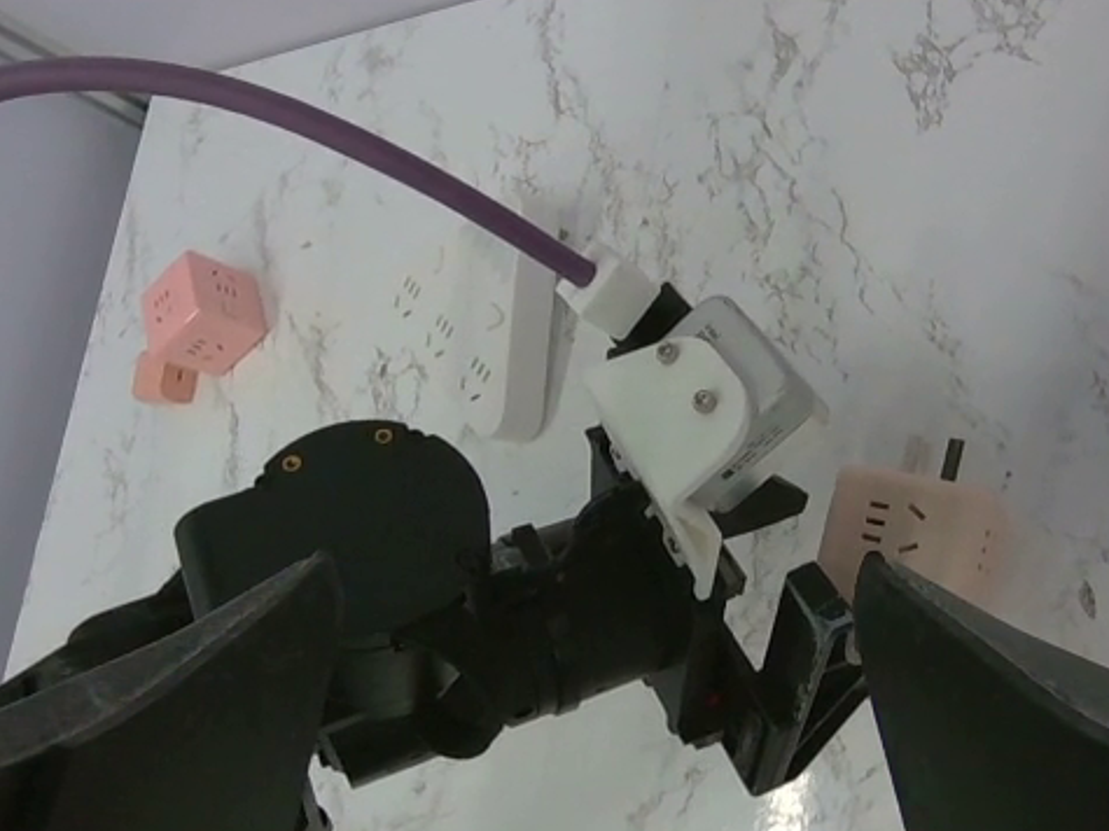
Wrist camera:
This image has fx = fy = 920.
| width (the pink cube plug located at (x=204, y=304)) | 3.5 inches |
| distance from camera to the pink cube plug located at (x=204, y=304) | 24.9 inches |
